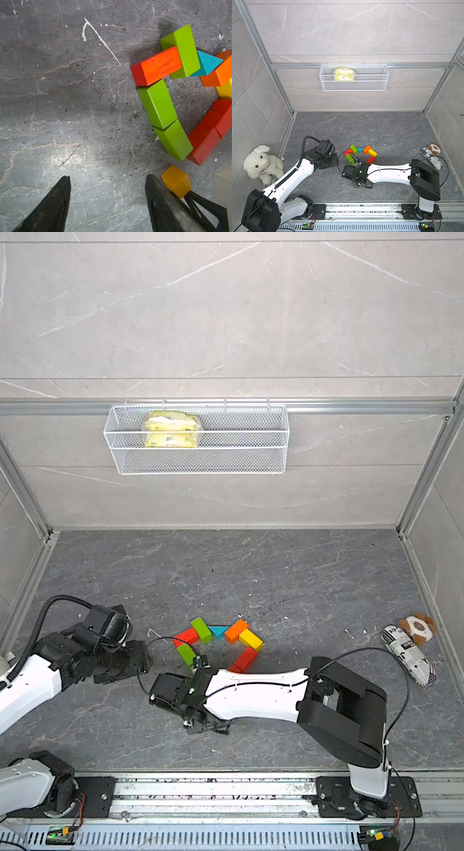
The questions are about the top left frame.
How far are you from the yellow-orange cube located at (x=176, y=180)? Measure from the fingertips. around 16.5 cm
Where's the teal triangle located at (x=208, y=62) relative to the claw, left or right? right
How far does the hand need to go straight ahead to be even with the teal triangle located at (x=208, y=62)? around 14.0 cm
